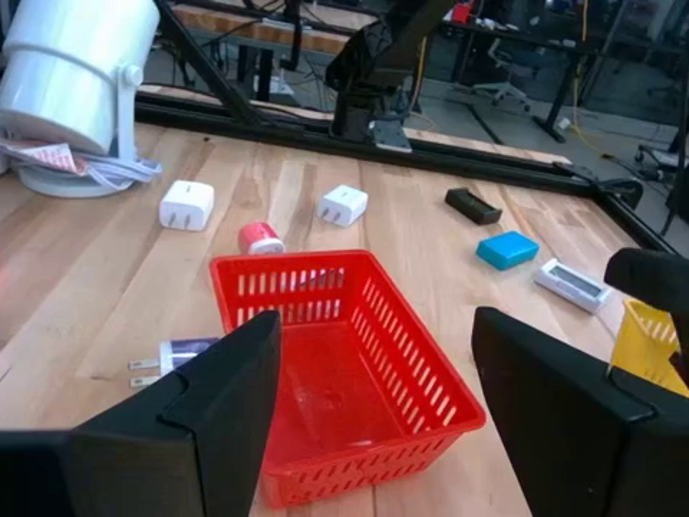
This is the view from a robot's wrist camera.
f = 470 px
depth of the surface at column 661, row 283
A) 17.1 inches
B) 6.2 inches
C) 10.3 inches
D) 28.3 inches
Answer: C
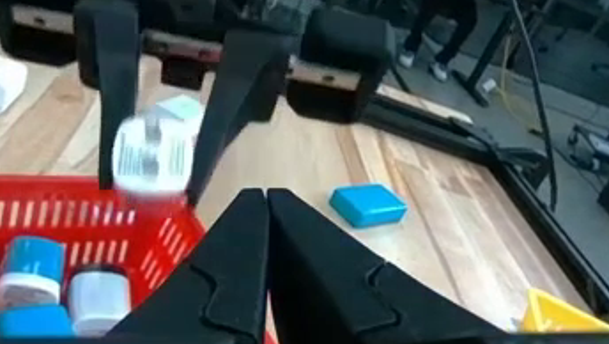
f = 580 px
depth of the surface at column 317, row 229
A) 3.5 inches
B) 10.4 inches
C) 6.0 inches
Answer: A
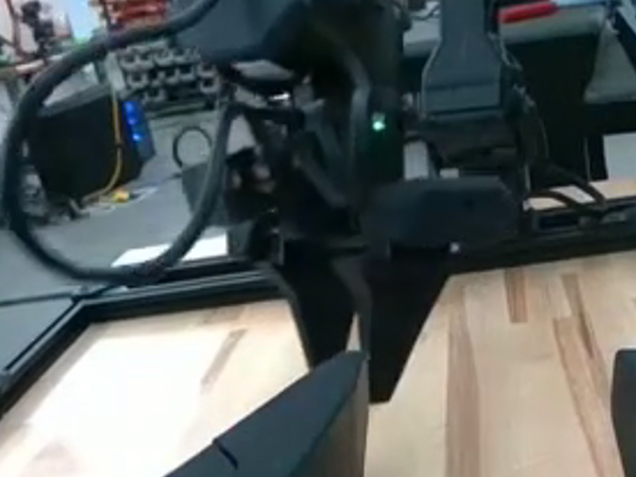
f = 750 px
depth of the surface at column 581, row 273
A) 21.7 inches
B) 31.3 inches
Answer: A
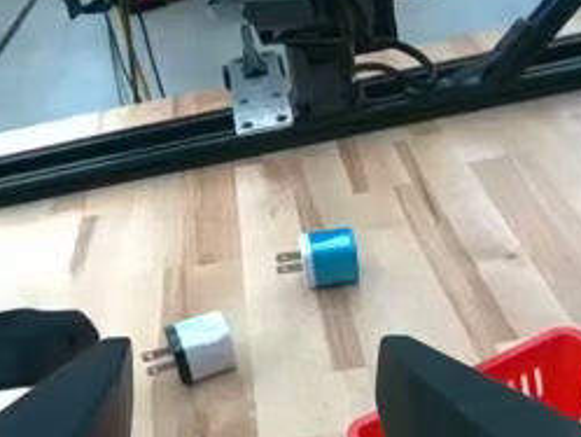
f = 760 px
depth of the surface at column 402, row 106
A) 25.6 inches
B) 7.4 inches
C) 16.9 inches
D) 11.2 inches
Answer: A
